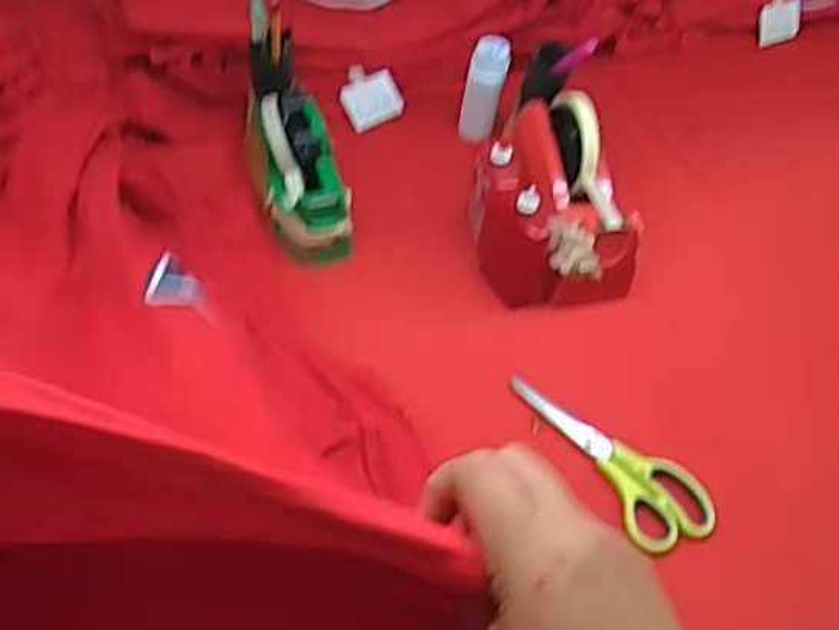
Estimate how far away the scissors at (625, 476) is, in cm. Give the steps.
Edges: (516, 376), (660, 554)
True size across the line of sight ≈ 18.3 cm
Size in pixels = √((660 - 516)² + (554 - 376)²) = 229 px
Focal length ≈ 890 px
Distance from the camera = focal length × true size / size in pixels = 890 × 18.3 / 229 = 71.1 cm
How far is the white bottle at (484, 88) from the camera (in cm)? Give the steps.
Edges: (496, 35), (468, 142)
True size across the line of sight ≈ 11.0 cm
Size in pixels = √((496 - 468)² + (142 - 35)²) = 111 px
Distance from the camera = focal length × true size / size in pixels = 890 × 11.0 / 111 = 88.2 cm
